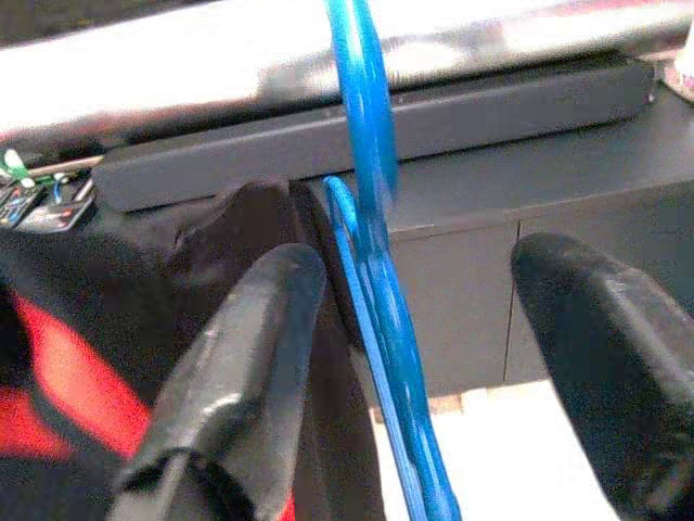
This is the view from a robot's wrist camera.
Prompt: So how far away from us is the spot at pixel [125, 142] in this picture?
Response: 68.6 centimeters

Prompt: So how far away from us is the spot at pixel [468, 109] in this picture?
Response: 59.3 centimeters

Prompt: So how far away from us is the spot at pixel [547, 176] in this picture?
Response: 53.8 centimeters

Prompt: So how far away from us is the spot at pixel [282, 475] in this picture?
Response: 6.1 centimeters

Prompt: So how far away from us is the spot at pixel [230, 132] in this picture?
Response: 62.5 centimeters

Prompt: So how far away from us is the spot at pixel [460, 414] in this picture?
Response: 89.1 centimeters

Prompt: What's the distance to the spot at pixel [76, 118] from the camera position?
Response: 66.2 centimeters

